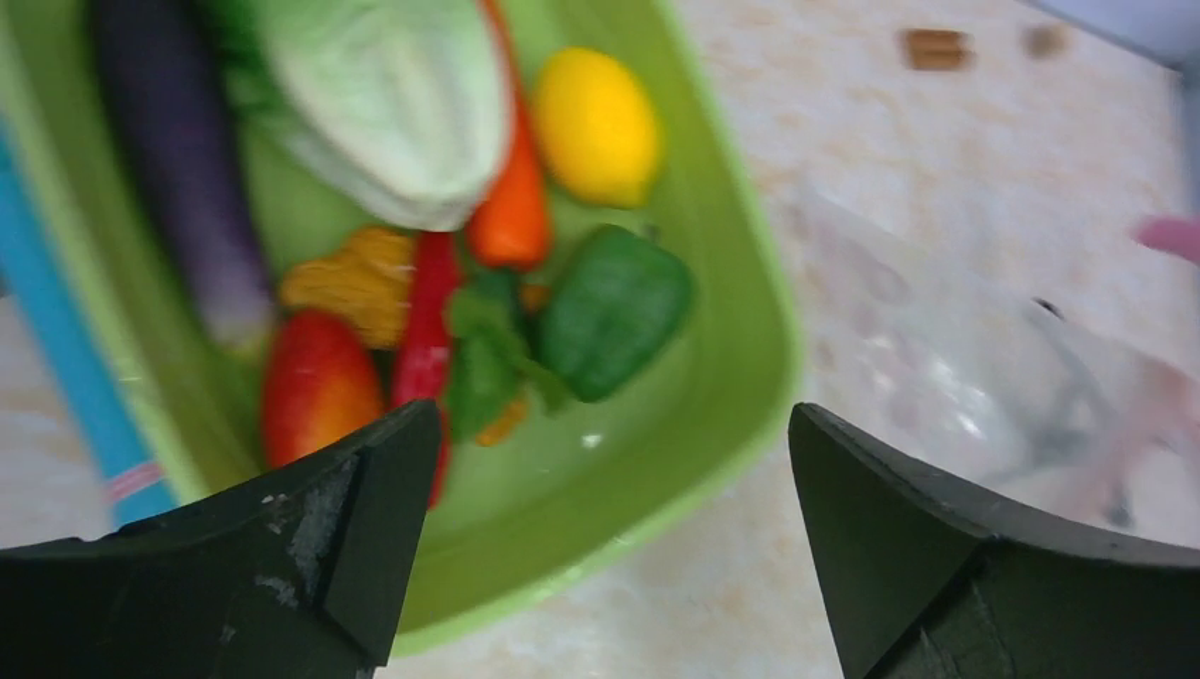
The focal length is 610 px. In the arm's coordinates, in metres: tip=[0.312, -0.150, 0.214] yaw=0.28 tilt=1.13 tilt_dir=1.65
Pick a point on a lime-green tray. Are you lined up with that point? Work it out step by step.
Lime-green tray: pixel (708, 425)
Spot straight below the gripper: (468, 449)
Gap right in the image ~ 0.124 m
Gap up in the image ~ 0.014 m
Image right, in the arm's axes = (cos(yaw), sin(yaw)) = (cos(0.28), sin(0.28)) = (0.961, 0.276)
Image up, in the arm's axes = (-sin(yaw), cos(yaw)) = (-0.276, 0.961)
Move = gap right * image right + gap up * image up = 0.124 * (0.961, 0.276) + 0.014 * (-0.276, 0.961) = (0.115, 0.048) m
Goal = tip + move = (0.312, -0.150) + (0.115, 0.048) = (0.427, -0.102) m
Distance to move = sqrt(0.115**2 + 0.048**2) = 0.125 m
Lined up (within 0.02 m)? 0.125 >= 0.02, so no
